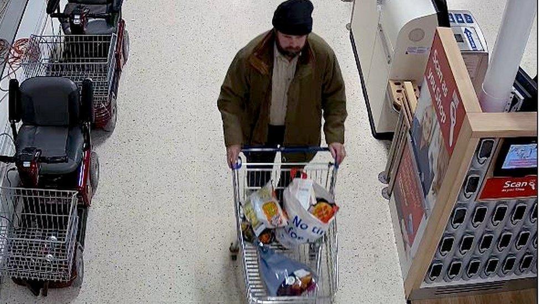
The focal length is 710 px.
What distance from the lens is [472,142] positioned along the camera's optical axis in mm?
3182

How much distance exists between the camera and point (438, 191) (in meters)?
3.62

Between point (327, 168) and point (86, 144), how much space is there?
5.19ft

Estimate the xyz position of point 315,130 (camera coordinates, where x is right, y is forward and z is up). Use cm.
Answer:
(24, 378, 12)

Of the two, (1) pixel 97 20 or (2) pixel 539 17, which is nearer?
(2) pixel 539 17

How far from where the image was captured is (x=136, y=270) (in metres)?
4.31

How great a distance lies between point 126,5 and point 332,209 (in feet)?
11.9

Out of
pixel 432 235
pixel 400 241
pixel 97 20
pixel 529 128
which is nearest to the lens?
pixel 529 128

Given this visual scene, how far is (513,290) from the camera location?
14.3 feet

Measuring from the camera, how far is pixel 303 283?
3.64m

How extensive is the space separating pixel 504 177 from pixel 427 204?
52 centimetres

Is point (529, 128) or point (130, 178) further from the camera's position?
point (130, 178)

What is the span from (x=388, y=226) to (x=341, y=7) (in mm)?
2552

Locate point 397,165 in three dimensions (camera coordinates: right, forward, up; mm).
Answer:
(830, 4594, -90)

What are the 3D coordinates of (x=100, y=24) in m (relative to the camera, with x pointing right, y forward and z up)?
(-1.28, 5.37, 0.97)

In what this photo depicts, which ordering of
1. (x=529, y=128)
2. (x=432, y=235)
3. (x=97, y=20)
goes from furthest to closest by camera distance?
(x=97, y=20)
(x=432, y=235)
(x=529, y=128)

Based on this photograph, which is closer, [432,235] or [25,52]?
[432,235]

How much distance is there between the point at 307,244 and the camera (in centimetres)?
373

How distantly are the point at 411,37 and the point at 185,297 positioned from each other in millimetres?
2170

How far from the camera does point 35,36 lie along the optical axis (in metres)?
5.10

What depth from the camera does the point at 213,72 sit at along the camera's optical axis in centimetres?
568

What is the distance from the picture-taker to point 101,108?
4965mm

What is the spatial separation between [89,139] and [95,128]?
619 millimetres
